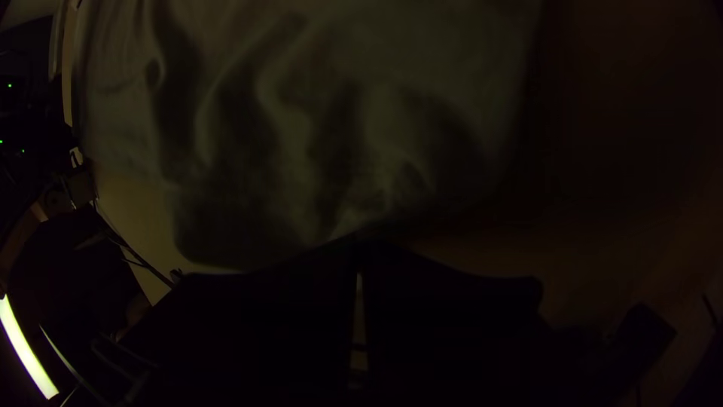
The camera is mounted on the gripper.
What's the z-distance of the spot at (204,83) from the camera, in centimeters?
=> roughly 9.7 cm
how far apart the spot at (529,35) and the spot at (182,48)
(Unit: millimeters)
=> roughly 146 mm
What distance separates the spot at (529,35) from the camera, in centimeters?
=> roughly 6.1 cm
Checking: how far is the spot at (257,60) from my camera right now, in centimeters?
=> roughly 8.6 cm
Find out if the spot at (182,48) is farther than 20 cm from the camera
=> nope
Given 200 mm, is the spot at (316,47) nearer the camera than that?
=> yep
